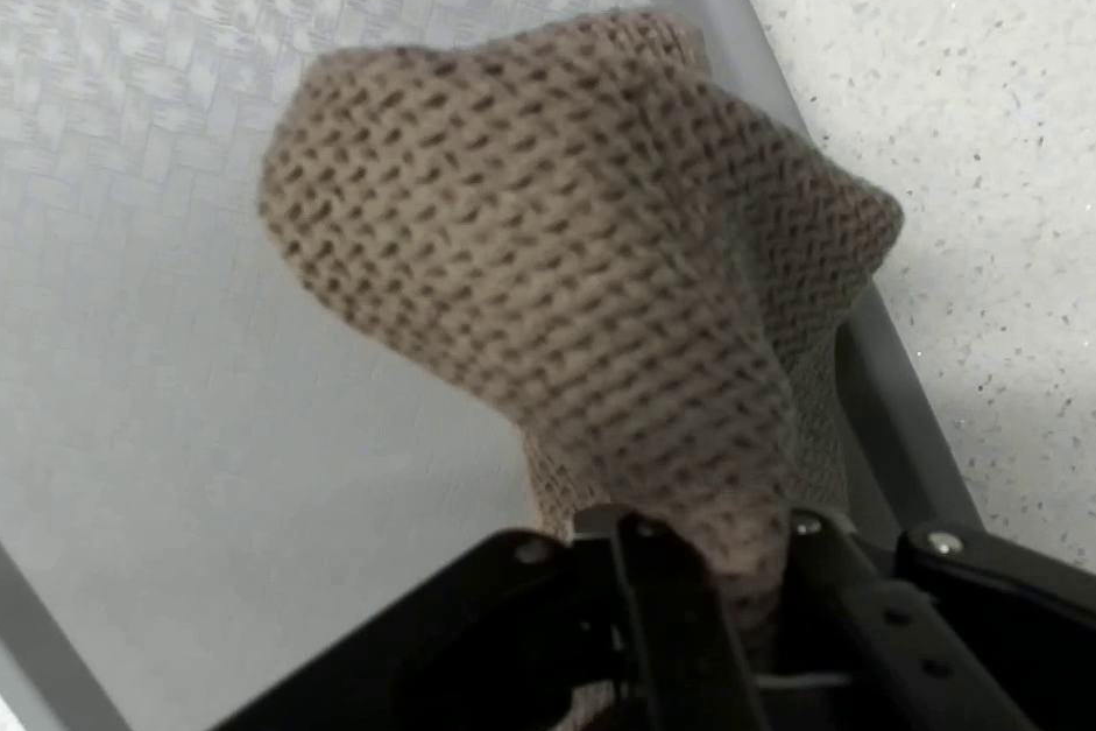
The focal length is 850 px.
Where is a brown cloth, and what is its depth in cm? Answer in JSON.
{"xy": [541, 208], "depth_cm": 11.3}
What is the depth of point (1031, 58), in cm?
24.8
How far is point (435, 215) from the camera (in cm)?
11.6
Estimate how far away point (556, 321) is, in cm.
11.5
